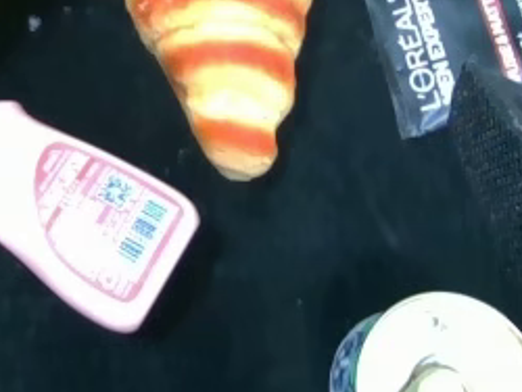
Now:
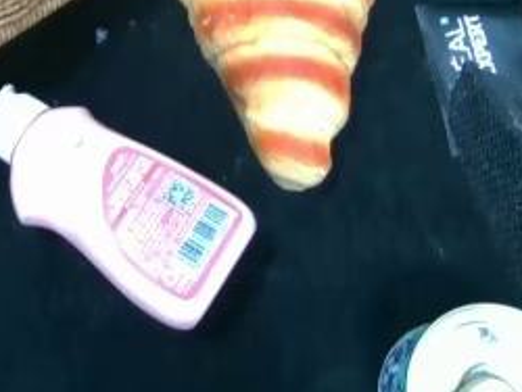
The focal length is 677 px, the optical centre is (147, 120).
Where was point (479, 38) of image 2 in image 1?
[426, 16]
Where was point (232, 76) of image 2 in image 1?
[172, 62]
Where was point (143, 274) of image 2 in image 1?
[79, 276]
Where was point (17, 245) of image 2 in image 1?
out of view
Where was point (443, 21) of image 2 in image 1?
out of view
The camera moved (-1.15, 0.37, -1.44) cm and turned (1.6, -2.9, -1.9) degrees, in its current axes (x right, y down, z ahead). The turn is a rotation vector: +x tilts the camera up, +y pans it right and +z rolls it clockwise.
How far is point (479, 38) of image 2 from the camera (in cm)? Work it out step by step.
In image 1: (426, 16)
Lens distortion: small
With the camera's turn undone = (426, 16) rotated by (-1.6, 2.9, 1.9) degrees = (469, 43)
Disparity in x = 469 − 479 = -10 px
Pixels from centre = 469 − 147 = 322 px
Depth = (focal length × move right − pixels from centre × move ahead) ÷ disparity = (677 × (-1.15) − 322 × (-1.44)) ÷ (-10) = (-778.55 − (-463.68)) ÷ (-10) = -314.87 ÷ (-10) = 31.5 cm
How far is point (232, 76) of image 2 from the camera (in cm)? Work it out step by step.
In image 1: (172, 62)
Lens distortion: small
With the camera's turn undone = (172, 62) rotated by (-1.6, 2.9, 1.9) degrees = (208, 82)
Disparity in x = 208 − 232 = -24 px
Pixels from centre = 208 − 147 = 61 px
Depth = (focal length × move right − pixels from centre × move ahead) ÷ disparity = (677 × (-1.15) − 61 × (-1.44)) ÷ (-24) = (-778.55 − (-87.84)) ÷ (-24) = -690.71 ÷ (-24) = 28.8 cm
